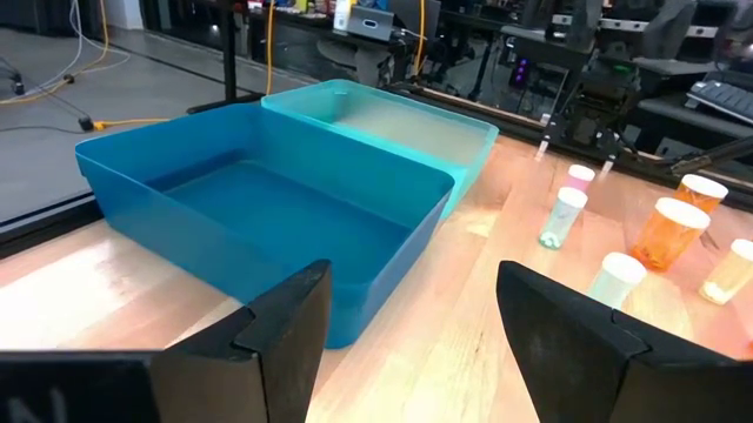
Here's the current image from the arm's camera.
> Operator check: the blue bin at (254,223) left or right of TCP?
left
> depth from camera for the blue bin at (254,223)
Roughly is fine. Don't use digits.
three hundred fifty-two millimetres
